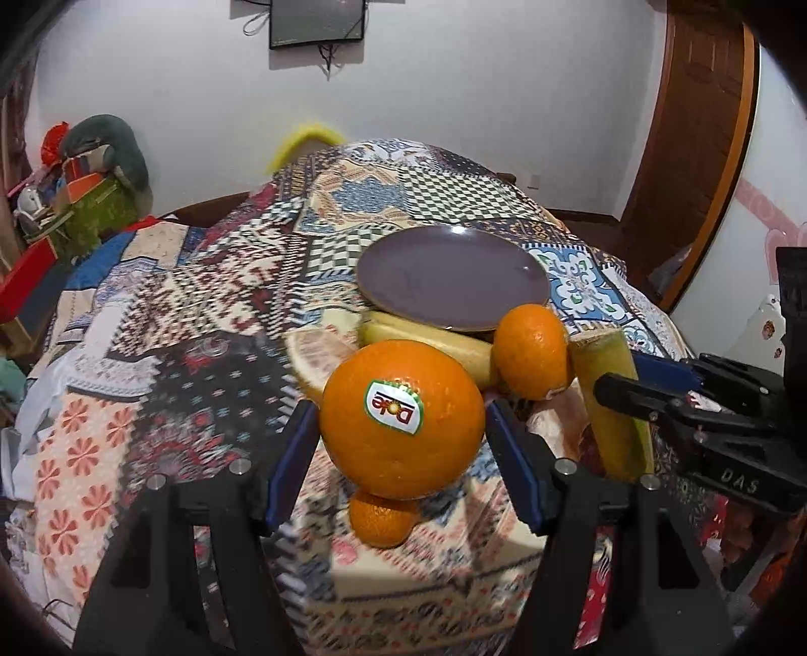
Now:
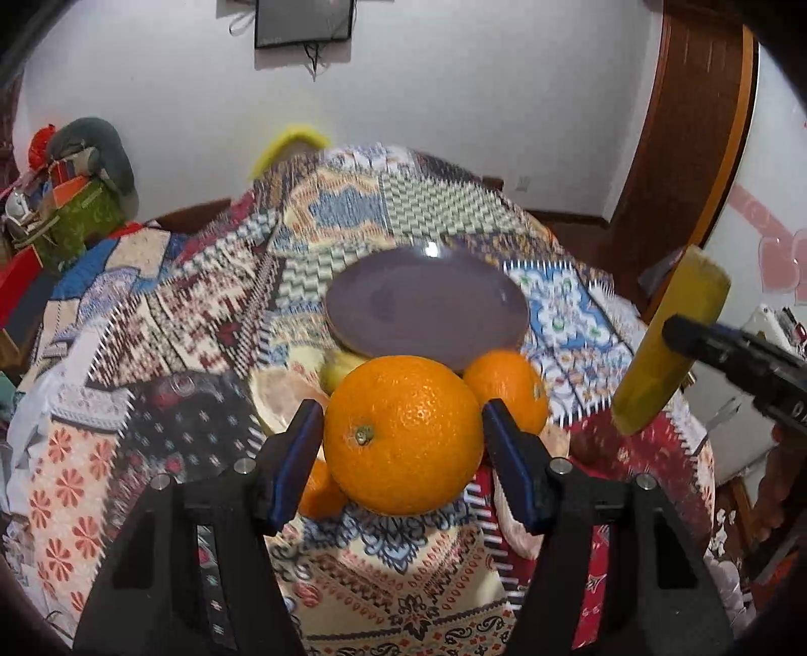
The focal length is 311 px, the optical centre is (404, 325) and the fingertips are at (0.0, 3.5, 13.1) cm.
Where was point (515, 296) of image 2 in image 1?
[537, 268]
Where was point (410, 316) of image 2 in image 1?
[438, 285]
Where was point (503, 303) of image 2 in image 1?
[526, 273]
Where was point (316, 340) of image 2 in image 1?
[349, 305]
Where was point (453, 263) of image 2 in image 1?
[475, 240]
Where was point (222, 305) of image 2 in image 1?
[254, 274]
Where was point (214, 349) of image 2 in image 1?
[246, 313]
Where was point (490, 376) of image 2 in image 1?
[522, 327]
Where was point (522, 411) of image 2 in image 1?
[554, 354]
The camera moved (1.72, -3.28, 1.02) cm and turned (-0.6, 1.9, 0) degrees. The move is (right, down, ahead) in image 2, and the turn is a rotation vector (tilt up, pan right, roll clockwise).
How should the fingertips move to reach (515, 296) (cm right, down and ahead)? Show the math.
Match in image 1: (537, 268)
Lens distortion: too large to triangulate
Depth: about 30.1 cm
Right of the camera: about 11.3 cm
Down from the camera: about -3.0 cm
Offset = (right, down, depth) - fingertips = (11.3, -3.0, 30.1) - (0.0, 3.5, 13.1) = (11.3, -6.5, 17.0) cm
Between the fingers? no
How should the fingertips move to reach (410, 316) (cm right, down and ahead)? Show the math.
Match in image 1: (438, 285)
Lens distortion: small
With the camera's turn undone = (438, 285) rotated by (0.6, -1.9, 0) degrees = (428, 282)
Shift in y = 282 - 316 = -34 px
Pixels from centre = 282 - 325 = -43 px
Depth = (focal length * move down - pixels from centre * move ahead) / shift = (311 * (-3.28) - (-43) * 1.02) / (-34) = (-1020.08 - (-43.86)) / (-34) = -976.22 / (-34) = 28.7 cm
Right of the camera = (x - centre x) * depth / focal length = (410 - 404) * 28.7 / 311 = 0.6 cm
Down from the camera = (y - centre y) * depth / focal length = (316 - 325) * 28.7 / 311 = -0.8 cm
Offset = (right, down, depth) - fingertips = (0.6, -0.8, 28.7) - (0.0, 3.5, 13.1) = (0.6, -4.3, 15.6) cm
Between the fingers? no
